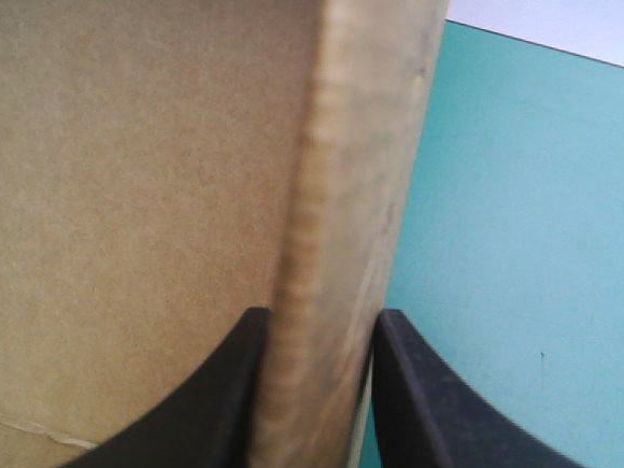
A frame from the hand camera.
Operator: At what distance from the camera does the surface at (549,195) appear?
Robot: Around 0.348 meters.
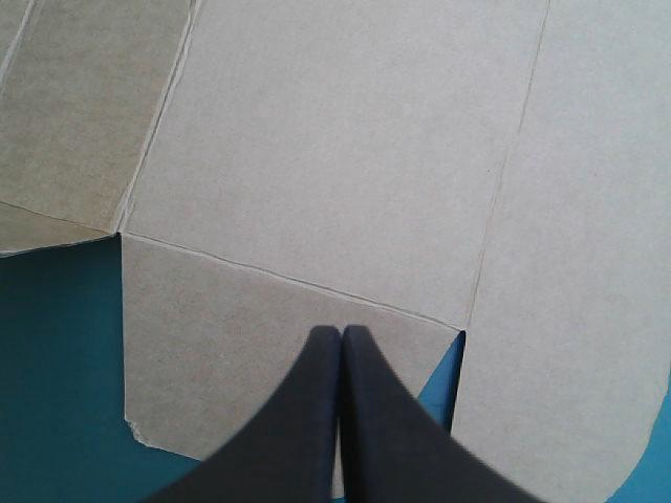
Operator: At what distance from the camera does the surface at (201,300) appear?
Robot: Around 0.255 meters.
